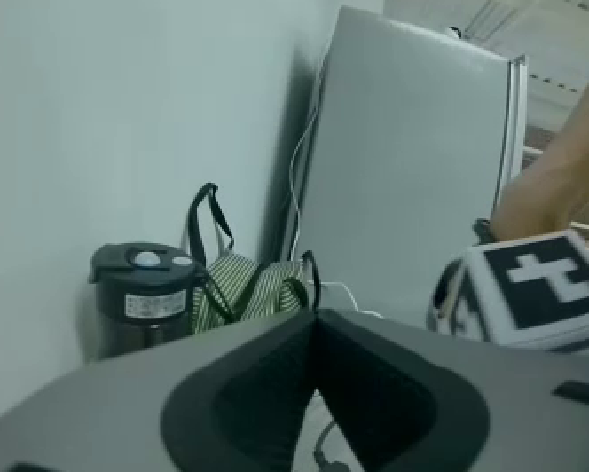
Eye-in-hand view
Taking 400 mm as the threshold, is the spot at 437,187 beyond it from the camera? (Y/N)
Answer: Y
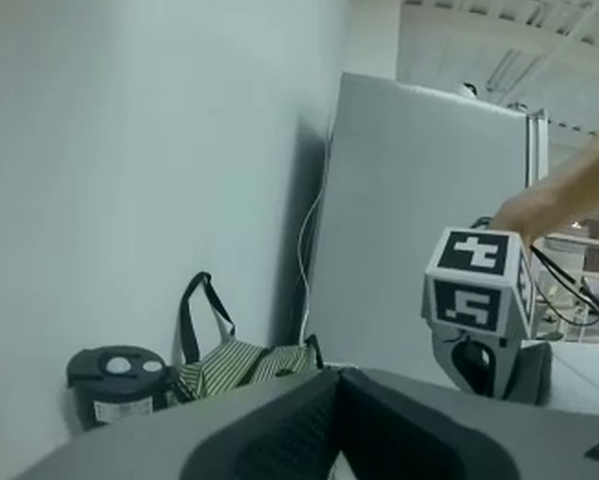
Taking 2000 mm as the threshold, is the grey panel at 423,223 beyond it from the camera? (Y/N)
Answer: N
